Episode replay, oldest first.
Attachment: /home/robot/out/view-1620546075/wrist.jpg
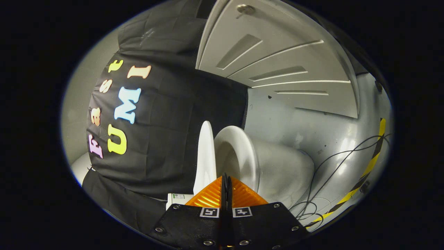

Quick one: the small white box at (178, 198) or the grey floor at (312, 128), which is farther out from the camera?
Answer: grey floor
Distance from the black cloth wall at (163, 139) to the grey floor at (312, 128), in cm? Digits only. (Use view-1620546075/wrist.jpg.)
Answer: 115
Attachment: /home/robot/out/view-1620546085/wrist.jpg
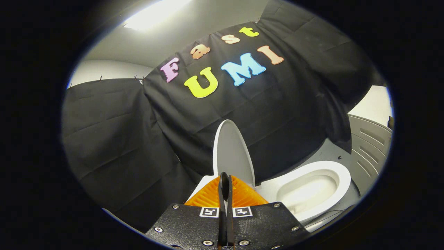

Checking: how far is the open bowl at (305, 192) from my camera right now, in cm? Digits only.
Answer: 30
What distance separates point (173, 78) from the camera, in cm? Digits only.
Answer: 98
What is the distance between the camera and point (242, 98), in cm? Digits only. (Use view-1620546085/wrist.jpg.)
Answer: 97
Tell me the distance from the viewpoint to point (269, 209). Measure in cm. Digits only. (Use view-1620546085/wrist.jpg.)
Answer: 7
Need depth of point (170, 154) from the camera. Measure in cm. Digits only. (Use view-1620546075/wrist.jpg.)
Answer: 96
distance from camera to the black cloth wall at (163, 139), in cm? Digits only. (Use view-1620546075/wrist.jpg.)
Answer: 93
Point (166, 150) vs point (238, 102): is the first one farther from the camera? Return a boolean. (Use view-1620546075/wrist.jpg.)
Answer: false
